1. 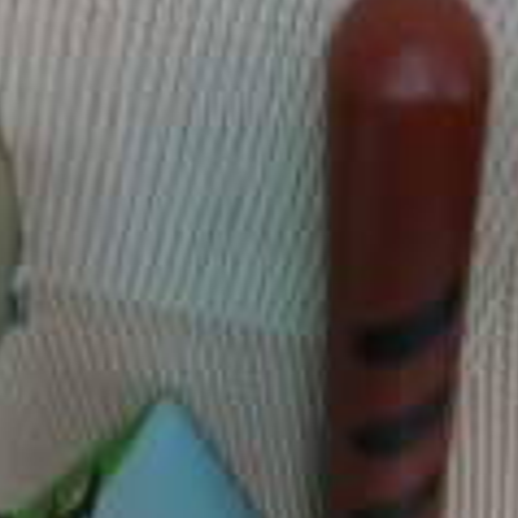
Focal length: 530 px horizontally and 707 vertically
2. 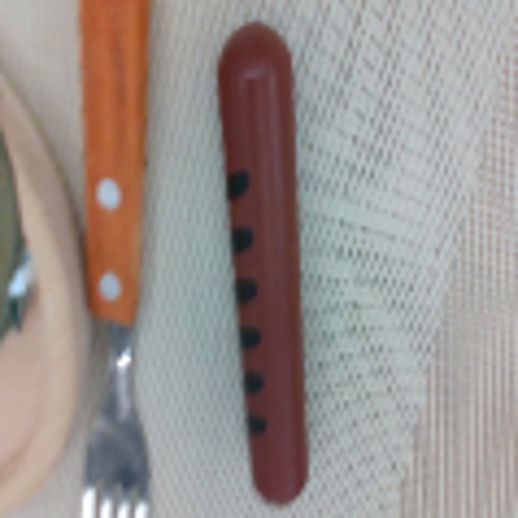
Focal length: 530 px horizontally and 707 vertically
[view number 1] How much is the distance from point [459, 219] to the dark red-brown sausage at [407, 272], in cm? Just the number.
0.8

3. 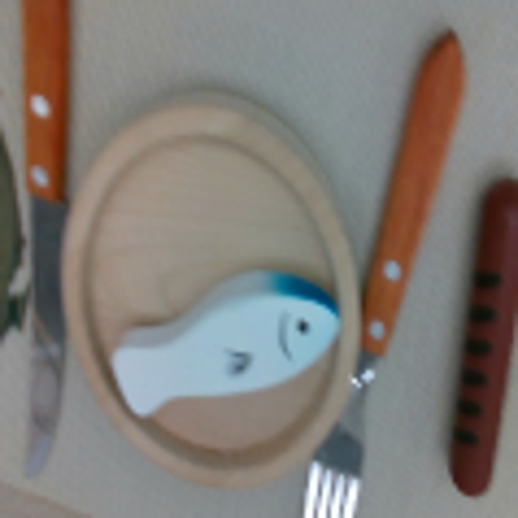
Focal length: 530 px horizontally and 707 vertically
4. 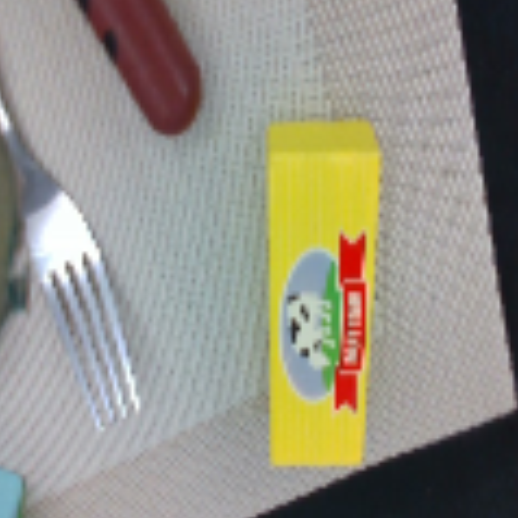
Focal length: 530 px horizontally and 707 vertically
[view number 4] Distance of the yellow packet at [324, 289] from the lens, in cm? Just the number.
18.3

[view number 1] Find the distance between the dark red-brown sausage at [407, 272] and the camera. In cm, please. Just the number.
6.6

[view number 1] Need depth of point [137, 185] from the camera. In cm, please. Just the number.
7.9

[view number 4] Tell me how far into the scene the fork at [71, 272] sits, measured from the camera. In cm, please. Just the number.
19.9

